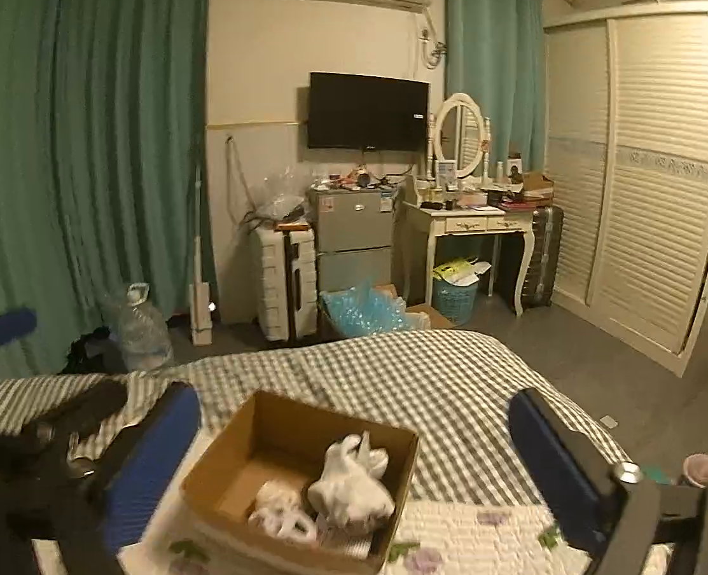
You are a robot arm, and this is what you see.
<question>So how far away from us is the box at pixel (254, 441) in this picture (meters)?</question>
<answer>0.51 m</answer>
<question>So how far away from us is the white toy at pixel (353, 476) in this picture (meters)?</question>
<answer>0.39 m</answer>
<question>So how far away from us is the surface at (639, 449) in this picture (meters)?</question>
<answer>1.18 m</answer>
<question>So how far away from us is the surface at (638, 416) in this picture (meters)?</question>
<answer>1.36 m</answer>
